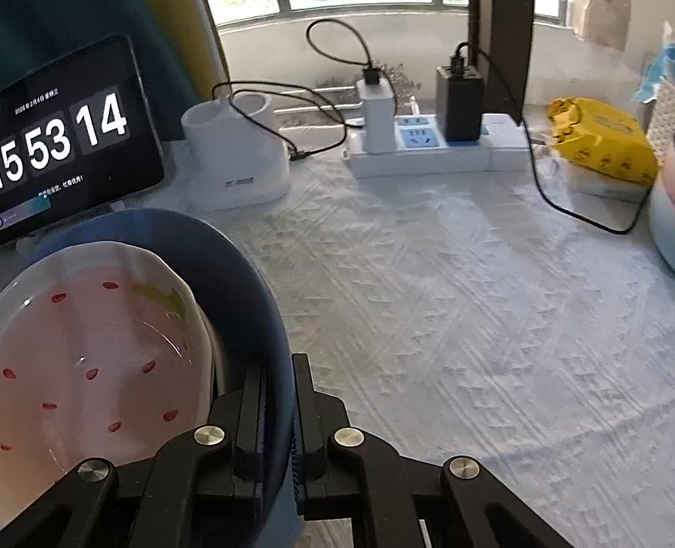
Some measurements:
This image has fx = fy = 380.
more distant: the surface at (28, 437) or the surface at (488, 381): The surface at (488, 381)
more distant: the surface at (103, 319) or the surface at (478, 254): The surface at (478, 254)
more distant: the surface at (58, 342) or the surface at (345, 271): The surface at (345, 271)
